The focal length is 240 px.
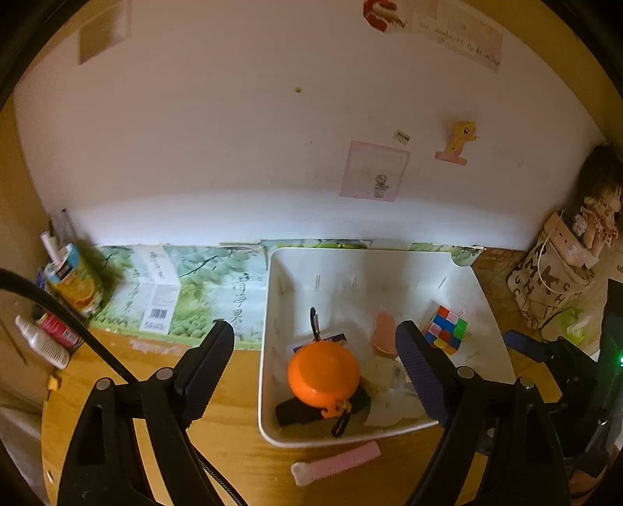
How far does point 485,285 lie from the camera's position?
0.404 meters

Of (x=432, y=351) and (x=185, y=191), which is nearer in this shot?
(x=432, y=351)

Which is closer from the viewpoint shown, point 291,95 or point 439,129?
point 291,95

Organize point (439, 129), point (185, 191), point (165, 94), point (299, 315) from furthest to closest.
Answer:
point (299, 315), point (185, 191), point (439, 129), point (165, 94)

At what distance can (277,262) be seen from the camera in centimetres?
32.2

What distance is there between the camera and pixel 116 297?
0.325 m

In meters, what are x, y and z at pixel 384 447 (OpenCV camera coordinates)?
(0.089, 0.231, 0.218)

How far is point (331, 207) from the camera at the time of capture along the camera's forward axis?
0.906ft

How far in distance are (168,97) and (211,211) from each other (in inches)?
5.80

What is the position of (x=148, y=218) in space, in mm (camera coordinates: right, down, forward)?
(-220, -56, 261)

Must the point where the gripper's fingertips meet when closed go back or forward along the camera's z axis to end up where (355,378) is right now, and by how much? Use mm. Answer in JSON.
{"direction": "forward", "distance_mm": 90}

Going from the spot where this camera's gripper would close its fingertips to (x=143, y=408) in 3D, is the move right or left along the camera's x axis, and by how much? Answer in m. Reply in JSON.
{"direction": "left", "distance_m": 0.053}

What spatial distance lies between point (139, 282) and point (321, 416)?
373 millimetres

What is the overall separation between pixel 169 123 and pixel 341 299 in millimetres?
332

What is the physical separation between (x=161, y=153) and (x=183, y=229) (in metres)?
0.109

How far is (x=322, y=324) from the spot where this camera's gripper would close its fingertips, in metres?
0.213

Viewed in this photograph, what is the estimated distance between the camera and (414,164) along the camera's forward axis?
0.777ft

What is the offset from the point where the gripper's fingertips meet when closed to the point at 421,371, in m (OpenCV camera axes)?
(0.043, 0.009, -0.051)

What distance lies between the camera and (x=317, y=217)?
286mm

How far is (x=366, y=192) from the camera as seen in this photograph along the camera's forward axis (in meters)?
0.263

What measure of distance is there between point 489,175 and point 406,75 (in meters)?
0.178

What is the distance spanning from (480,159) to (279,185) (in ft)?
0.825

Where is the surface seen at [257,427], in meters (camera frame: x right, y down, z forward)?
(-0.066, 0.201, 0.230)

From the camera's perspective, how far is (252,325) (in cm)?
32.7

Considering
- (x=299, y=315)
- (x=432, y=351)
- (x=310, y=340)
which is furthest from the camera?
(x=299, y=315)

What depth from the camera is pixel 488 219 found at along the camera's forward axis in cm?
29.5

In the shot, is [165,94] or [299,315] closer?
[165,94]
